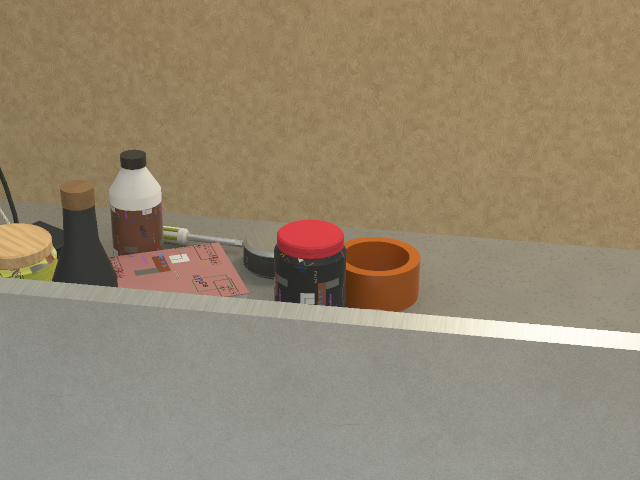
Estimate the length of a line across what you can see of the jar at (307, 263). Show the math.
True span: about 7.5 cm
Endpoints: (274, 263), (345, 263)
Span in pixels = 345 - 274 = 71 px
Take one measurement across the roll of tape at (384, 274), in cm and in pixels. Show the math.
True span: about 8.4 cm
Endpoints: (346, 274), (419, 274)
Span in pixels = 419 - 346 = 73 px
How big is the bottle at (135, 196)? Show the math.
True span: about 12.1 cm
Endpoints: (132, 150), (139, 252)
Span in pixels = sqrt((139 - 132)^2 + (252 - 150)^2) = 102 px
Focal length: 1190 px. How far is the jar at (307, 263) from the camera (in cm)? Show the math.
Distance from the camera = focal length * true span / span in pixels = 1190 * 7.5 / 71 = 125.7 cm
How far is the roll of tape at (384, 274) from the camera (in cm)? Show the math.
Distance from the camera = focal length * true span / span in pixels = 1190 * 8.4 / 73 = 136.9 cm
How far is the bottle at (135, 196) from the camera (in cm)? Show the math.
Distance from the camera = focal length * true span / span in pixels = 1190 * 12.1 / 102 = 141.2 cm
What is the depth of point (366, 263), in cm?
140.5
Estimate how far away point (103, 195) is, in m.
1.885
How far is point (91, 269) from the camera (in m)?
1.081
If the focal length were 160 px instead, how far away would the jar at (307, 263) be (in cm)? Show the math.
Distance from the camera = focal length * true span / span in pixels = 160 * 7.5 / 71 = 16.9 cm
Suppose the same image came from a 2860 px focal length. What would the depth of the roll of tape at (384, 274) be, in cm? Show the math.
Distance from the camera = focal length * true span / span in pixels = 2860 * 8.4 / 73 = 329.1 cm
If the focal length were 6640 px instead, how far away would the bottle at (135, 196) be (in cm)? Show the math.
Distance from the camera = focal length * true span / span in pixels = 6640 * 12.1 / 102 = 787.7 cm
